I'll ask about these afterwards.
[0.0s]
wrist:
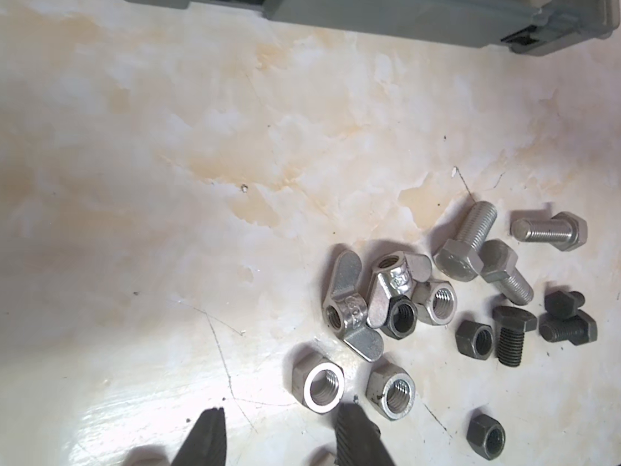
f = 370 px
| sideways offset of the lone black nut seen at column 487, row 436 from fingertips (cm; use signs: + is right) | 13 |
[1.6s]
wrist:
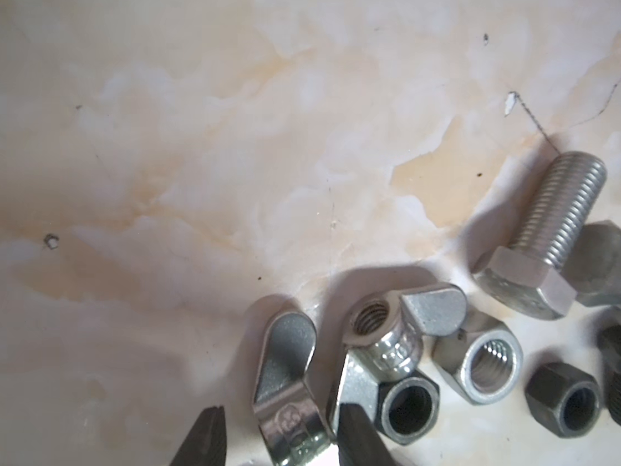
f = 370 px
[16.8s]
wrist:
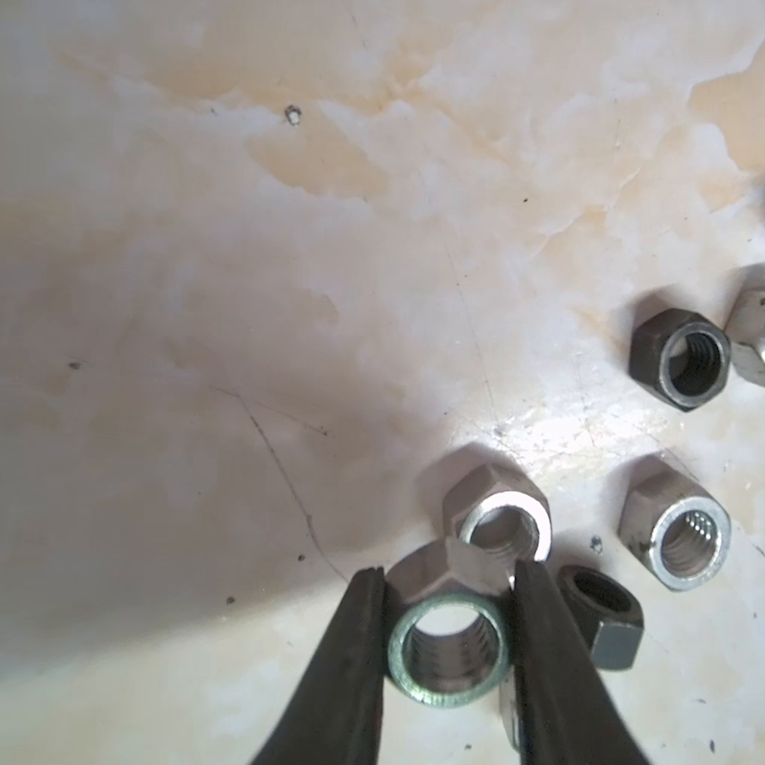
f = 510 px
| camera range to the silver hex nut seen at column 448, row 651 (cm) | 10 |
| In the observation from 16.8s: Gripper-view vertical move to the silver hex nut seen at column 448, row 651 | down |
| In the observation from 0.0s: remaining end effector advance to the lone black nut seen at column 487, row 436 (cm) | 9 |
